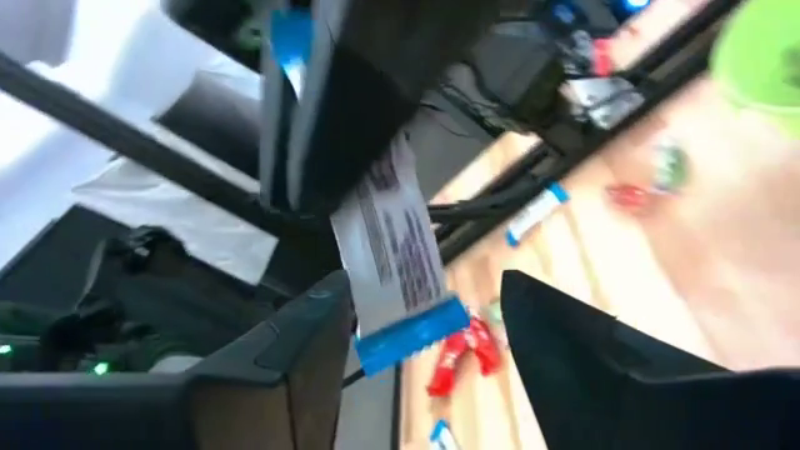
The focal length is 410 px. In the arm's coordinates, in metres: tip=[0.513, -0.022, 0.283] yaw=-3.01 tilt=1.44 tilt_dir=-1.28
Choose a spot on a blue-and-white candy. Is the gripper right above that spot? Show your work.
Blue-and-white candy: at (399, 244)
Going straight down, the gripper lands at: (437, 291)
Error right in the image: about 0.003 m
Error up in the image: about 0.005 m
Image right, in the arm's axes = (cos(yaw), sin(yaw)) = (cos(-3.01), sin(-3.01)) = (-0.991, -0.131)
Image up, in the arm's axes = (-sin(yaw), cos(yaw)) = (0.131, -0.991)
Move = error right * image right + error up * image up = 0.003 * (-0.991, -0.131) + 0.005 * (0.131, -0.991) = (-0.002, -0.005) m
New position = tip + move = (0.513, -0.022) + (-0.002, -0.005) = (0.511, -0.027) m
Distance to move = sqrt((-0.002)^2 + (-0.005)^2) = 0.005 m
Lined up (within 0.02 m)? 0.005 < 0.02, so yes
